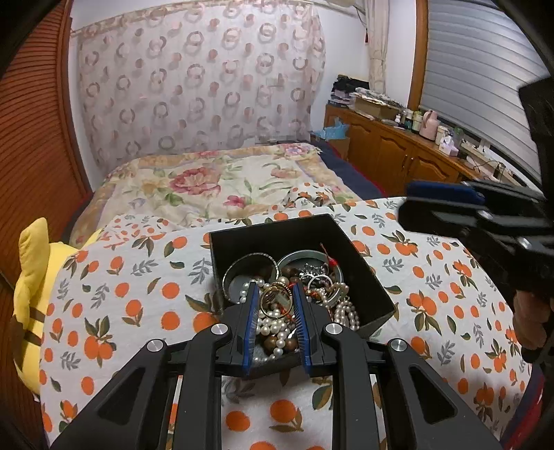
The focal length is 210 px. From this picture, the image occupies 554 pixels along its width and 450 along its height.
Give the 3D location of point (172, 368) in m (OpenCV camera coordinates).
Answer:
(-0.039, 0.050, 0.062)

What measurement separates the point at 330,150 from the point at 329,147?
3.8cm

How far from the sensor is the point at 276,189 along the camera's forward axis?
36.39 inches

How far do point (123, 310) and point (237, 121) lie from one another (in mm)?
1949

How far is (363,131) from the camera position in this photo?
60.91 inches

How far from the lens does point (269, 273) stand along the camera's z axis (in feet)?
0.719

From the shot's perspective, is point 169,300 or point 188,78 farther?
point 188,78

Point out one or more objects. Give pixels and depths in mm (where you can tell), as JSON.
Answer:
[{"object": "wooden cabinet", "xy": [398, 149], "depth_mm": 1269}, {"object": "cloth", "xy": [139, 294], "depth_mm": 196}, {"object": "flower-quilted bed", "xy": [215, 183], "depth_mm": 941}, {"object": "yellow plush toy", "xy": [31, 294]}, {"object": "black open box", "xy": [364, 273], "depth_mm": 180}, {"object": "gold ring", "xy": [274, 301]}]

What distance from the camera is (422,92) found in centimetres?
122.7

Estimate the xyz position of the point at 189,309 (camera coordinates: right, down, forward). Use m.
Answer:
(-0.088, 0.075, 0.193)

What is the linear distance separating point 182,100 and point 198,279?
6.090 feet

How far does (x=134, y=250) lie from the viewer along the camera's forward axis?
243mm

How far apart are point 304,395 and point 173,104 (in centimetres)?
201.8

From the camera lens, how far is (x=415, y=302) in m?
0.210

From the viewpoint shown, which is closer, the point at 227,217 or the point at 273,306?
the point at 273,306

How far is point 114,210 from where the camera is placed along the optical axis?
679 mm

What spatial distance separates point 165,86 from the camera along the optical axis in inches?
50.40

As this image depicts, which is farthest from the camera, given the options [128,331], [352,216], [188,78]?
[188,78]
